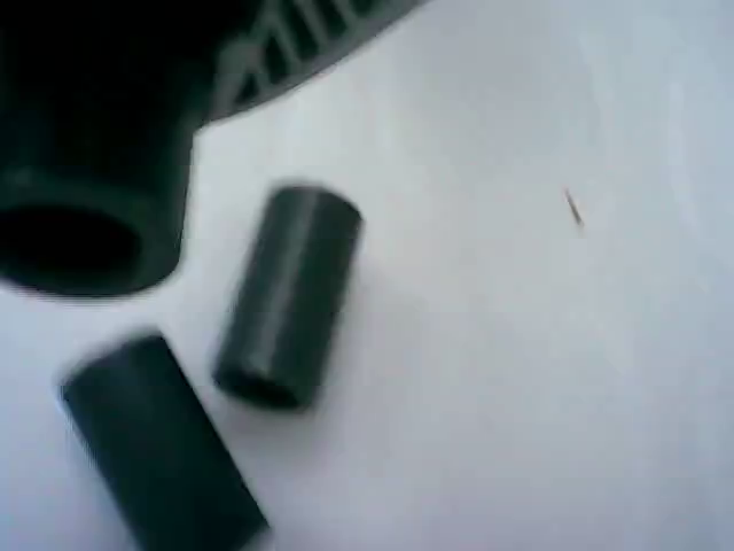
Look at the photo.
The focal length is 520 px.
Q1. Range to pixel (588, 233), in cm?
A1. approx. 12 centimetres

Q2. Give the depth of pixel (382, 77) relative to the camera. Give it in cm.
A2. approx. 13 centimetres

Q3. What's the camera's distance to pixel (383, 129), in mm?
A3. approx. 122 millimetres

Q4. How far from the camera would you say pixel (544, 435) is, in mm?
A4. approx. 106 millimetres

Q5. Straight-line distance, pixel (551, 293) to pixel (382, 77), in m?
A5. approx. 0.07 metres

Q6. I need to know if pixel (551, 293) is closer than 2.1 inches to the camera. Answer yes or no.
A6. no

